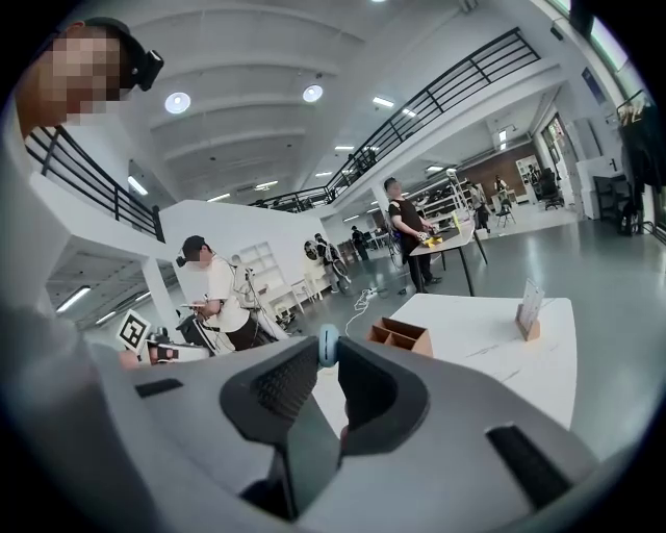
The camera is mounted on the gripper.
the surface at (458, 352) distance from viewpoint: 0.36 metres
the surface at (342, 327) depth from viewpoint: 2.24 metres
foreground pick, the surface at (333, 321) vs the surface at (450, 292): the surface at (450, 292)
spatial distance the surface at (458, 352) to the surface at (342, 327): 2.02 metres
